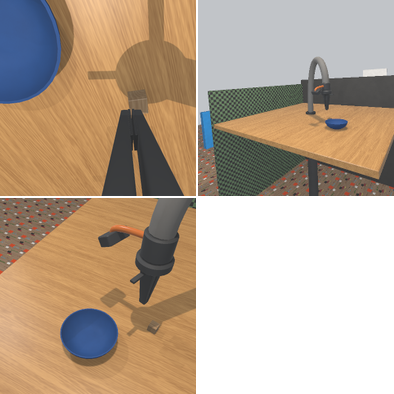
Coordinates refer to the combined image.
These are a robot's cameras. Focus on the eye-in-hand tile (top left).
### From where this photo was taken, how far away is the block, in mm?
230

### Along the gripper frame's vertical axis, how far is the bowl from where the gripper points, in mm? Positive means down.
-28

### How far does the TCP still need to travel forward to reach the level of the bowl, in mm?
88

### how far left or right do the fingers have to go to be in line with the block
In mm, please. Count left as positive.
-15

